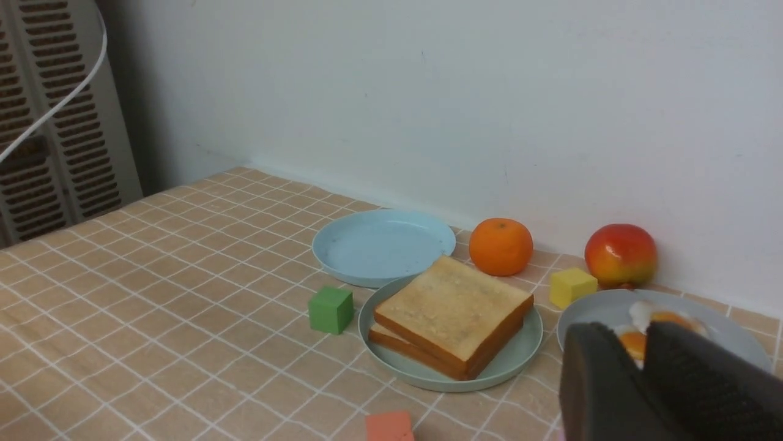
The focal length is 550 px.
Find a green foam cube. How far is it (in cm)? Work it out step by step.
Location: (330, 305)
Opposite edges: (308, 305), (353, 314)
Span in the image = √((353 − 308)² + (314 − 305)²) = 46 px
Physical span ≈ 5.0 cm
Distance = focal length × physical span ÷ span in the image = 550 × 5.0 ÷ 46 = 59.8 cm
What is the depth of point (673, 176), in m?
0.609
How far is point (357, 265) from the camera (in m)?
0.704
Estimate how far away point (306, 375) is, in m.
0.533
